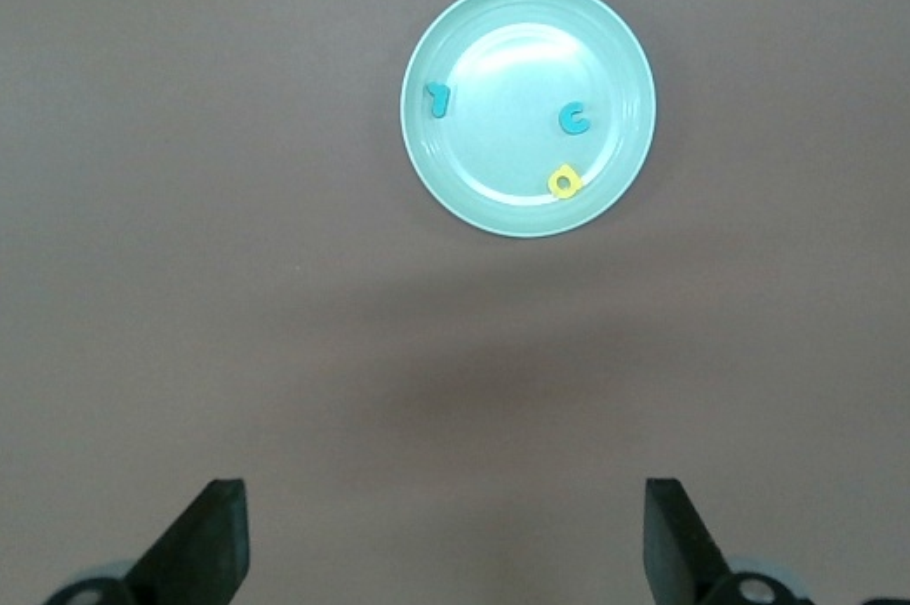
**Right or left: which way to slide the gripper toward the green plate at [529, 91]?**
Right.

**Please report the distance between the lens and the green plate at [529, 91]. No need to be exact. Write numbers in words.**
Five hundred thirty-nine millimetres.

